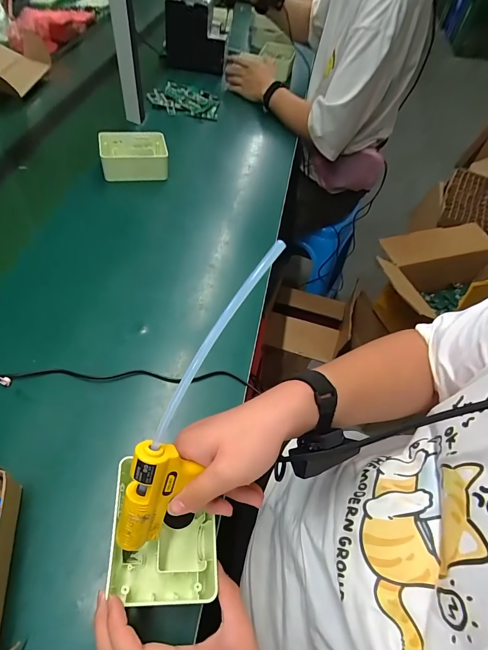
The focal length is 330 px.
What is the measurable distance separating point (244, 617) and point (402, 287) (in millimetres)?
834

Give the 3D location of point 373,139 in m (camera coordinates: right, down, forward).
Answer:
(0.348, -0.483, 1.147)

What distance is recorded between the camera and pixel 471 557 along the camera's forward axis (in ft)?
0.758

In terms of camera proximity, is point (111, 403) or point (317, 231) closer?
point (111, 403)

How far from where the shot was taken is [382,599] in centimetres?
26.5

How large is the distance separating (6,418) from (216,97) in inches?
42.69

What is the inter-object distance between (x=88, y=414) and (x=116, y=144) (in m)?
0.646

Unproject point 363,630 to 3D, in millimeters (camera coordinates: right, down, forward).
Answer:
(108, 280, 261)

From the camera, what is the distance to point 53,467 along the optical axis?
0.364 m

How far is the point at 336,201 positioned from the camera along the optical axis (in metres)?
1.210

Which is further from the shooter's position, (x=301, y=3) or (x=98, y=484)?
(x=301, y=3)

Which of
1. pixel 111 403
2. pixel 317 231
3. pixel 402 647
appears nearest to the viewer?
pixel 402 647

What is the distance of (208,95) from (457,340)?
1.065 meters

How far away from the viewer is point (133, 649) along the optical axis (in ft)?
0.650

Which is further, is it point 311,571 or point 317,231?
point 317,231

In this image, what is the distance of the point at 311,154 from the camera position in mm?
1221

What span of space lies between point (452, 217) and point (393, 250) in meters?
0.845

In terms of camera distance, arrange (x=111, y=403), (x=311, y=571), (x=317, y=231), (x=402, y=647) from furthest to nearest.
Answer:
(x=317, y=231), (x=111, y=403), (x=311, y=571), (x=402, y=647)

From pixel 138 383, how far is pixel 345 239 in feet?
3.756

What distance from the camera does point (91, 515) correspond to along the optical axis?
0.333 meters

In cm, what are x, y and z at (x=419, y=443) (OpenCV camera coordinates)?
(19.3, 14.2, 37.7)

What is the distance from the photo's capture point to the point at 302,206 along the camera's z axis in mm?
1148

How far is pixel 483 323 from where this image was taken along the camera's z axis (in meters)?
0.349
